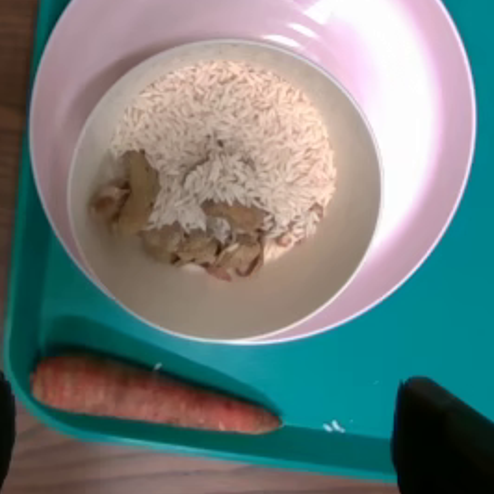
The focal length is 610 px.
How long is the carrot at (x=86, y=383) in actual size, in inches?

4.9 inches

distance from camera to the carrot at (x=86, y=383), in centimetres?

27.9 centimetres

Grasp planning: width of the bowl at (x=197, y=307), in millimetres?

121 millimetres

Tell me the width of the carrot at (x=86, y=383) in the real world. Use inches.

0.9 inches

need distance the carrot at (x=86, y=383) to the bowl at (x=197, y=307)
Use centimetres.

6.7 centimetres

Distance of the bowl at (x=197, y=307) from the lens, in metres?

0.261 metres

